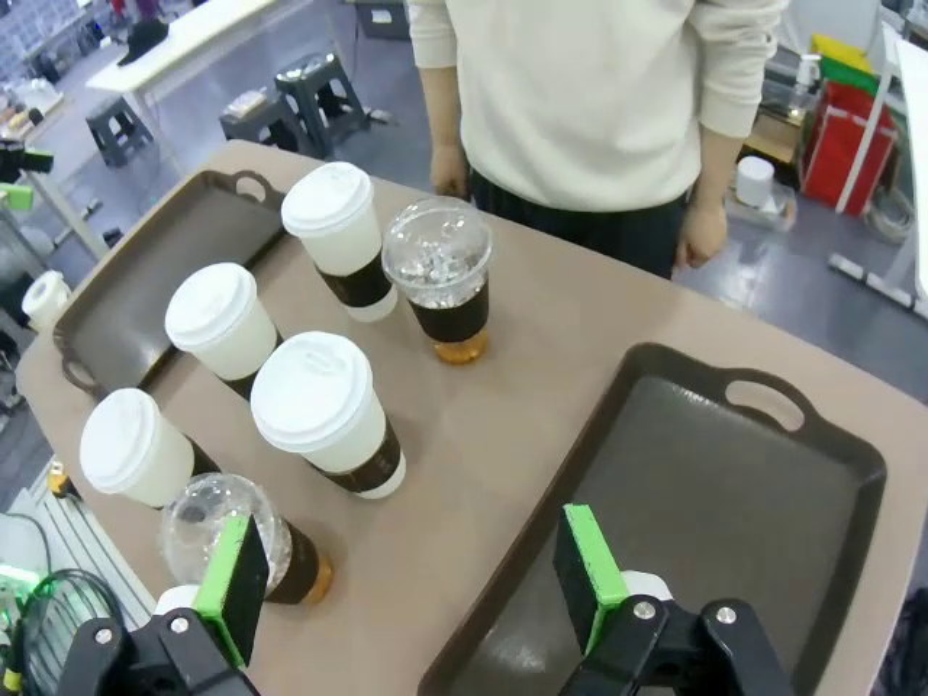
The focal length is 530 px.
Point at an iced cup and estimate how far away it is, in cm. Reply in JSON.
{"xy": [440, 239], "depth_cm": 40.2}
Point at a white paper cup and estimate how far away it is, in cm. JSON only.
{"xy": [47, 296], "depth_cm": 149.9}
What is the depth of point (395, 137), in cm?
226.6
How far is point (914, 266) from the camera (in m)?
1.500
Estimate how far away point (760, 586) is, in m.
0.362
